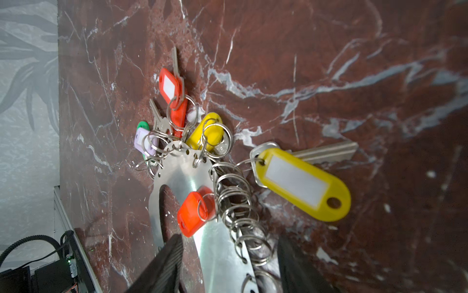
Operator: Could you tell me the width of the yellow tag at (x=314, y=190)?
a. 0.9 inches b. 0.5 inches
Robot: a
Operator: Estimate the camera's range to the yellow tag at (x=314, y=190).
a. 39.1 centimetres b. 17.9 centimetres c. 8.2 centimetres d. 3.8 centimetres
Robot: c
